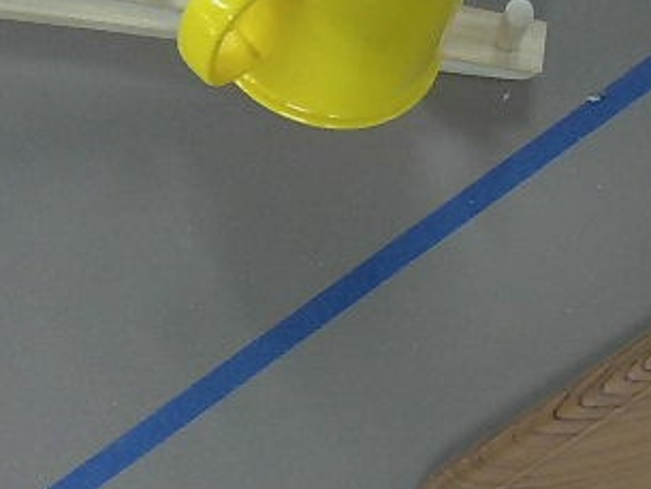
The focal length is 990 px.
Question: depth of the spot at <521, 163>
Report lengths in centimeters.
Answer: It's about 34.9 cm away.

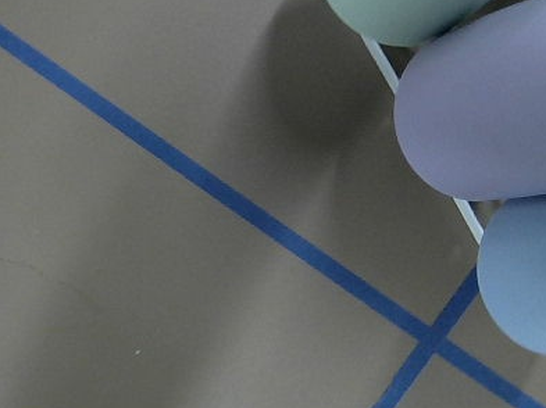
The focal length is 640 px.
Question: depth of the spot at <396, 49>
Report lengths in centimeters.
Answer: It's about 33.8 cm away.

